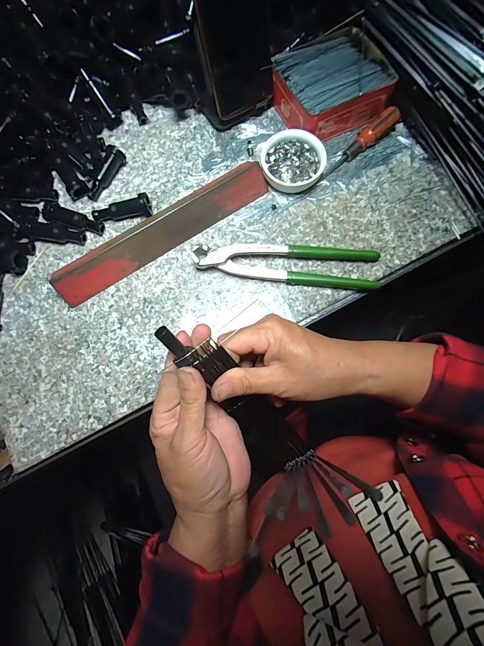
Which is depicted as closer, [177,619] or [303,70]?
[177,619]

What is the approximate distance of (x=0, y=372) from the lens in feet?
1.066

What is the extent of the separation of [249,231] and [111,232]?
16.1cm

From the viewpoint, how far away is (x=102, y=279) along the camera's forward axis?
0.340 meters

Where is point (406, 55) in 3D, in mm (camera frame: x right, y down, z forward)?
(176, -287, 334)

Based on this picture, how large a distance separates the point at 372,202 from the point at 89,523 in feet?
3.998

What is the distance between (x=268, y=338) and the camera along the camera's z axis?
0.244 m

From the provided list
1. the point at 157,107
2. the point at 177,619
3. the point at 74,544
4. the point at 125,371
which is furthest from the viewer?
the point at 74,544

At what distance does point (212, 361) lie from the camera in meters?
0.239

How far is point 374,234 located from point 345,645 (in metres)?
0.344

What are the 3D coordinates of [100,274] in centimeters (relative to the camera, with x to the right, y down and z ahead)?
(-15.3, -5.3, 33.6)

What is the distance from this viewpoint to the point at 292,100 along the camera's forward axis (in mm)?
357

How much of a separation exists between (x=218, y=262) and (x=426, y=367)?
0.712ft

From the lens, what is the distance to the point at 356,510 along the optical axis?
0.251 metres

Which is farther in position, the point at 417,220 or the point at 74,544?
the point at 74,544

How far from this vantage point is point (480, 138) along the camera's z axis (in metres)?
0.329

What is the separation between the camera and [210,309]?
340 mm

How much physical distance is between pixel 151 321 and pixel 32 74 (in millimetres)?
330

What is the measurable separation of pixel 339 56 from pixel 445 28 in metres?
0.109

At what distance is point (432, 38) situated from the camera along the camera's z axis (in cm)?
32.3

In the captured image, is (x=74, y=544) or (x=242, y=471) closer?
(x=242, y=471)

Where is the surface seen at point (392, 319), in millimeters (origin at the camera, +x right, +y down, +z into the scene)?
(425, -12, 906)

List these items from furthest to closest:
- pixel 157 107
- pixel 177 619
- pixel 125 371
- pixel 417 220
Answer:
pixel 157 107, pixel 417 220, pixel 125 371, pixel 177 619
